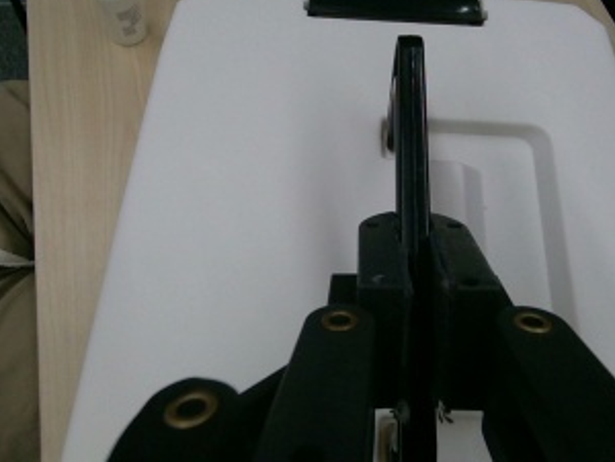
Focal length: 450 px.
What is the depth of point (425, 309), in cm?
8.7
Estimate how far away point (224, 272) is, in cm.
13.5
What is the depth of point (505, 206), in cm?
14.8
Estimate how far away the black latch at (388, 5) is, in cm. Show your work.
Real span: about 6.8 cm
Edge pixels: (308, 1), (482, 10)
Apparent span = sqrt((482 - 308)^2 + (10 - 1)^2) = 174 px
Distance from the camera = focal length * real span / apparent span = 450 * 6.8 / 174 = 17.6 cm
